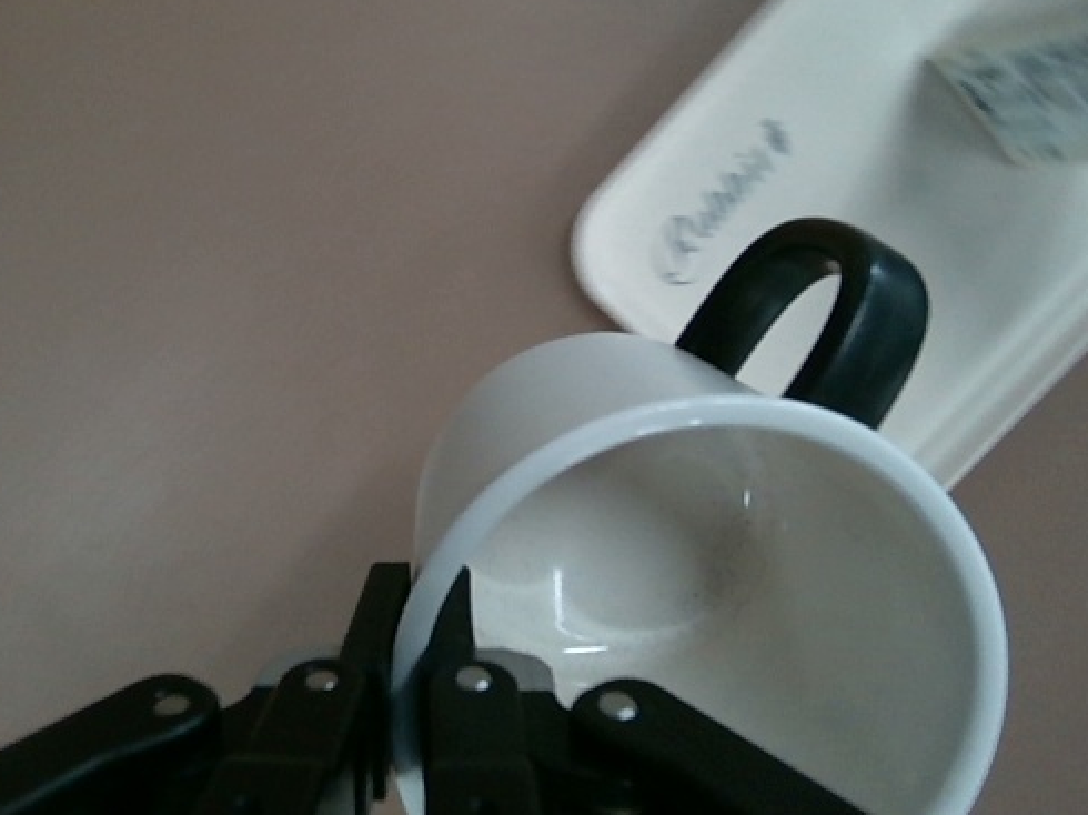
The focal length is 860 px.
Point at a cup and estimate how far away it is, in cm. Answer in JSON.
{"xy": [702, 536], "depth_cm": 21.3}
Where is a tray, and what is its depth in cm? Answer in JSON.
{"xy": [822, 114], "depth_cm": 39.5}
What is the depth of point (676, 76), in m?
0.392
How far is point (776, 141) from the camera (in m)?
0.395
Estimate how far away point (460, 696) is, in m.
0.114
